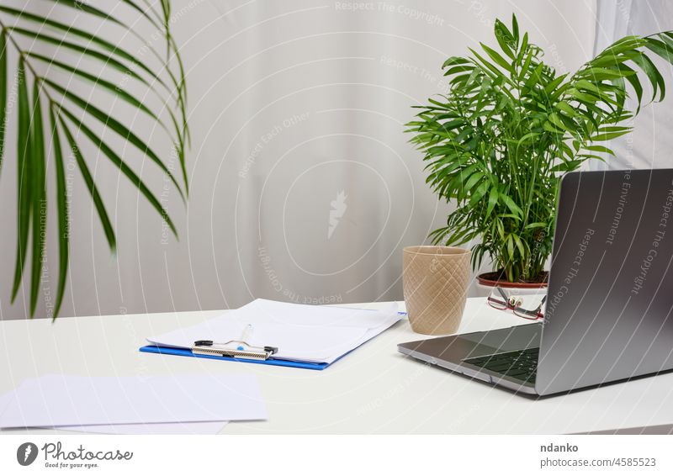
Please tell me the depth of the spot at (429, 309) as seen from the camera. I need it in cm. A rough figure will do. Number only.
128

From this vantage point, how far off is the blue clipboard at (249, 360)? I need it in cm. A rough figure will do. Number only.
118

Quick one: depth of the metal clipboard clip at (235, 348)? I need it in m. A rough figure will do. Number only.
1.19

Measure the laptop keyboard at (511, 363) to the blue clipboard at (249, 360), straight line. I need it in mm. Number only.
302

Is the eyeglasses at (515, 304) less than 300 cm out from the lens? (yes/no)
Yes

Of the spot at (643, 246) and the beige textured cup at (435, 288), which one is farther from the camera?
beige textured cup at (435, 288)

